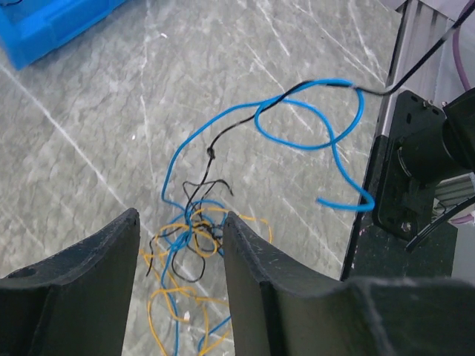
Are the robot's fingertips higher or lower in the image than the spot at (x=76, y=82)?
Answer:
Lower
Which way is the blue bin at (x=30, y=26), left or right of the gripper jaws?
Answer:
Left
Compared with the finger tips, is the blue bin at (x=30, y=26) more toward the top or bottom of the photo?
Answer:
Top
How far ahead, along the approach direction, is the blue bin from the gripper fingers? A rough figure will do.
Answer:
18 centimeters
